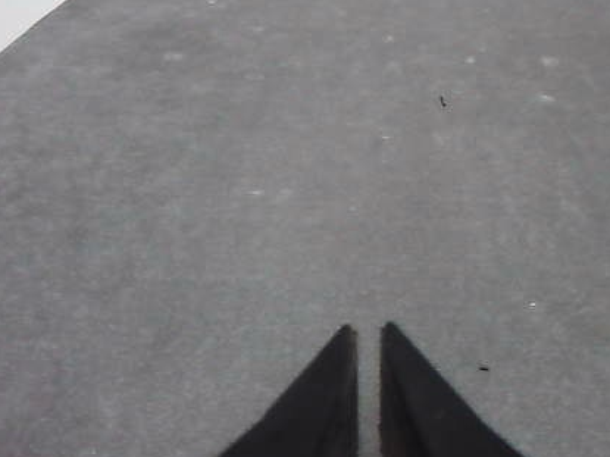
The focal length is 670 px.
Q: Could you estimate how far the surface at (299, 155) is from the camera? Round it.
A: 41 cm
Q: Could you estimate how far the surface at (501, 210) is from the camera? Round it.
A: 36 cm
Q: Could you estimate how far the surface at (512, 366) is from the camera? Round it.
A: 27 cm
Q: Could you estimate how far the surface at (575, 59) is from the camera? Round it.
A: 52 cm
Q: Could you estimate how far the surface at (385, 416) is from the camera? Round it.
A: 11 cm
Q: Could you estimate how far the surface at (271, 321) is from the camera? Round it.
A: 30 cm
